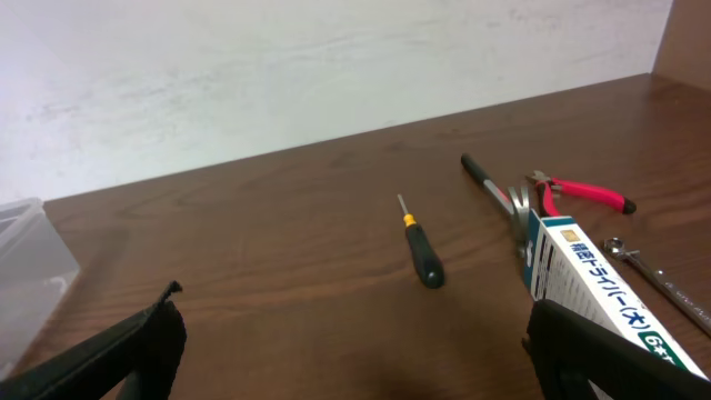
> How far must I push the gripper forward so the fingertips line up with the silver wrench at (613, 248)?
19.0 centimeters from the fingertips.
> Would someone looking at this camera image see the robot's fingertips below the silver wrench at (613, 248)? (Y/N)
Y.
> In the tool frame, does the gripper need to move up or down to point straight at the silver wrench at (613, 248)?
It's down in the gripper's frame.
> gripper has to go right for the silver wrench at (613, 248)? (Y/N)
Y
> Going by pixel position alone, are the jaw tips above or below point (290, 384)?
In the photo, the jaw tips are above point (290, 384).
